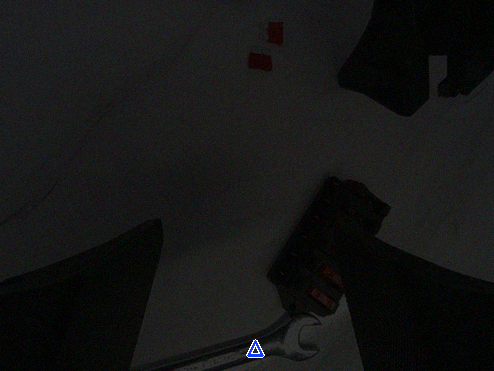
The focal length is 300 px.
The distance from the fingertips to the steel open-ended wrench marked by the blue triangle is 0.109 meters.
